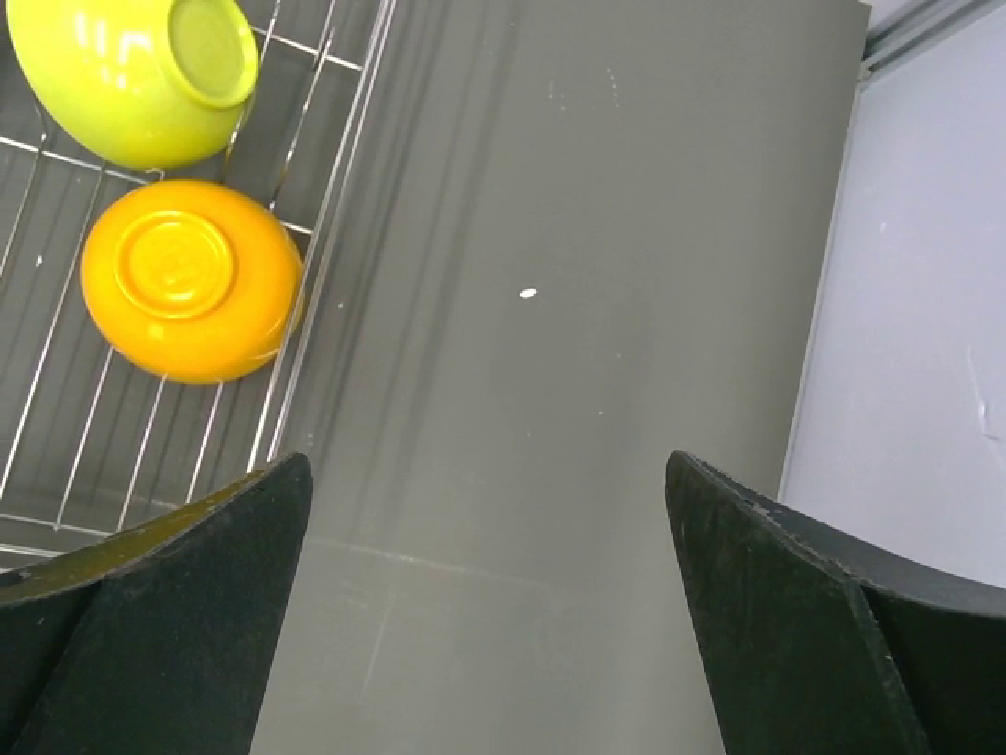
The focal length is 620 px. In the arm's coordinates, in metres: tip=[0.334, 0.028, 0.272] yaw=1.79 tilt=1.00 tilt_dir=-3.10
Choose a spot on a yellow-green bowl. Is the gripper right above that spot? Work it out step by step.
Yellow-green bowl: at (145, 79)
Going straight down, the gripper lands at: (386, 453)
Error right in the image ≈ -0.119 m
Error up in the image ≈ 0.164 m
Image right, in the arm's axes = (cos(yaw), sin(yaw)) = (cos(1.79), sin(1.79)) = (-0.217, 0.976)
Image up, in the arm's axes = (-sin(yaw), cos(yaw)) = (-0.976, -0.217)
Move = error right × image right + error up × image up = -0.119 × (-0.217, 0.976) + 0.164 × (-0.976, -0.217) = (-0.134, -0.152) m
Target = tip + move = (0.334, 0.028) + (-0.134, -0.152) = (0.200, -0.124) m
Distance to move = √((-0.134)² + (-0.152)²) = 0.203 m
Lined up (within 0.02 m)? 0.203 ≥ 0.02, so no
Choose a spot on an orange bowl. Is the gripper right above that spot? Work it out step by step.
Orange bowl: at (190, 271)
Going straight down, the gripper lands at: (386, 453)
Error right in the image ≈ -0.102 m
Error up in the image ≈ 0.086 m
Image right, in the arm's axes = (cos(yaw), sin(yaw)) = (cos(1.79), sin(1.79)) = (-0.217, 0.976)
Image up, in the arm's axes = (-sin(yaw), cos(yaw)) = (-0.976, -0.217)
Move = error right × image right + error up × image up = -0.102 × (-0.217, 0.976) + 0.086 × (-0.976, -0.217) = (-0.062, -0.118) m
Target = tip + move = (0.334, 0.028) + (-0.062, -0.118) = (0.272, -0.090) m
Distance to move = √((-0.062)² + (-0.118)²) = 0.133 m
Lined up (within 0.02 m)? 0.133 ≥ 0.02, so no
